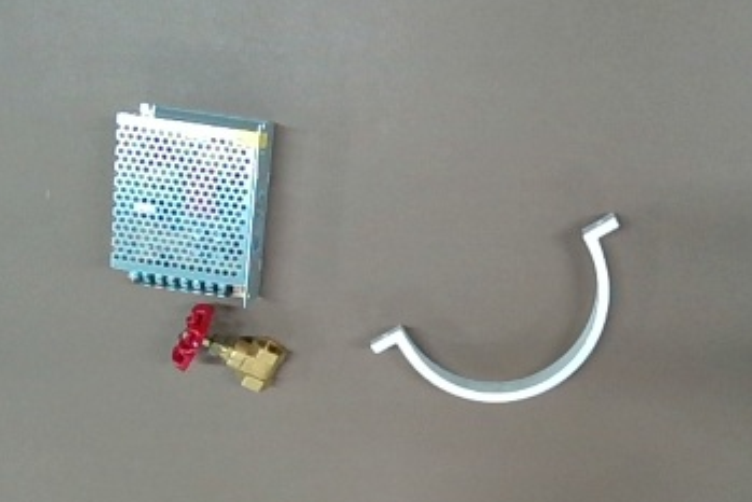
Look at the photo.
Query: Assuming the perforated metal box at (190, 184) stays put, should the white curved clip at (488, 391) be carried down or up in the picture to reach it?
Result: up
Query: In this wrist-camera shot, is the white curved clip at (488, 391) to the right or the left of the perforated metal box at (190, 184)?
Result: right
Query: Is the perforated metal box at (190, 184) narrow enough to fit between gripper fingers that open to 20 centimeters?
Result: yes
